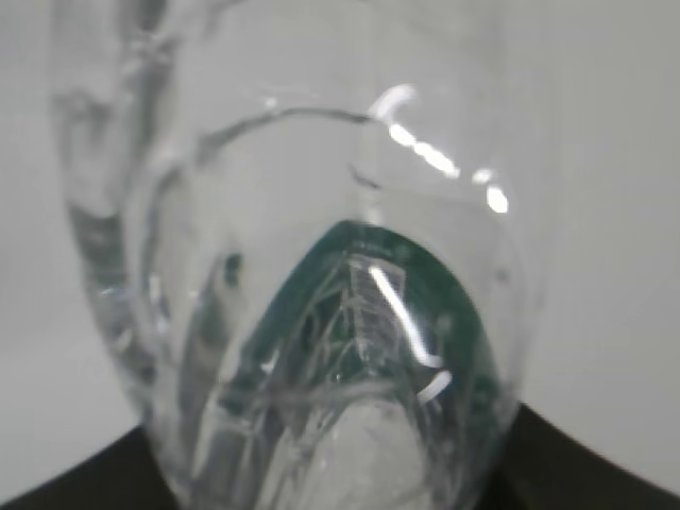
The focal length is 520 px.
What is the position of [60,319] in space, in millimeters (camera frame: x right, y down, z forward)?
(-150, 44, 280)

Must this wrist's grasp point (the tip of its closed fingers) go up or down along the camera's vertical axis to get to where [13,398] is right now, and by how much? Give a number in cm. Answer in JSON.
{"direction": "down", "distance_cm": 5.5}

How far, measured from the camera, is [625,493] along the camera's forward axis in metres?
0.060

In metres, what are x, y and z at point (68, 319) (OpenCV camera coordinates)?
(-0.149, 0.045, 0.286)

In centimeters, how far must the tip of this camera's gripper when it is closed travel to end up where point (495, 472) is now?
5.8

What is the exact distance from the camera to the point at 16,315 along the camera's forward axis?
253mm

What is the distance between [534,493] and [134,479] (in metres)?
0.047

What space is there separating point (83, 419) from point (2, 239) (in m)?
0.125

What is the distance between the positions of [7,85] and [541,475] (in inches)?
10.11

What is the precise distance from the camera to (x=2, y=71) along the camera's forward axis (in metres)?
0.228

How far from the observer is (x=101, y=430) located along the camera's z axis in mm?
324

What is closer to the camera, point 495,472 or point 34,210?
point 495,472

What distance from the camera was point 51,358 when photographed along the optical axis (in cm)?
27.8

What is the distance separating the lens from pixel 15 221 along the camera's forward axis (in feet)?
0.807

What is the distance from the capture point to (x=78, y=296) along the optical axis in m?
0.290

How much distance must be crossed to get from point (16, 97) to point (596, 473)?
0.855 ft

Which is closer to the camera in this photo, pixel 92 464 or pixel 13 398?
pixel 92 464

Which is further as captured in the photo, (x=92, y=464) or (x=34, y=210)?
(x=34, y=210)

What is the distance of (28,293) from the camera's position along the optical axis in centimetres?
25.8

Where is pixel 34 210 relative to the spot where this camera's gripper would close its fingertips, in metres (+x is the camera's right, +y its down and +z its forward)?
(-0.148, -0.038, 0.134)

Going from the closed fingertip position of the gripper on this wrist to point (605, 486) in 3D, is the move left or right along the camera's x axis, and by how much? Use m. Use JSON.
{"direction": "right", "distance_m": 0.032}

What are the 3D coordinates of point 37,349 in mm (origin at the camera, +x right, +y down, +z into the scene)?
(-156, 58, 268)

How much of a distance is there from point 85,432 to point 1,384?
77 millimetres

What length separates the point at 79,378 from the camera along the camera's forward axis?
0.984 ft
